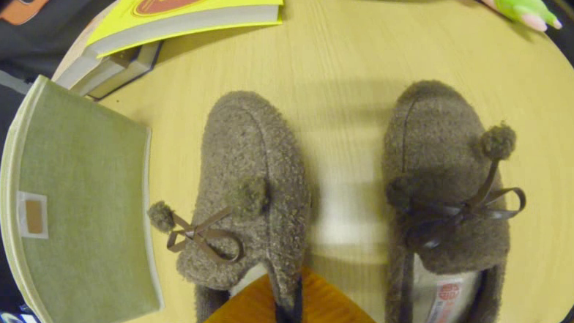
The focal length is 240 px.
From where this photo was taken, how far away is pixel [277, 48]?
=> From the lens, pixel [277, 48] is about 26.0 centimetres away.
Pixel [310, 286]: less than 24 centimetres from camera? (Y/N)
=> Y
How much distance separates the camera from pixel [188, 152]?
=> From where the picture was taken, pixel [188, 152] is about 24.7 centimetres away.
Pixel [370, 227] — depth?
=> Relative to the camera, pixel [370, 227] sits at a depth of 17.1 centimetres.
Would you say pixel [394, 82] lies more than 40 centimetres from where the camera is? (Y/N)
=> N
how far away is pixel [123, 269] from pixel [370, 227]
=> The segment joining pixel [370, 227] and pixel [123, 269] has a length of 25.0 centimetres.
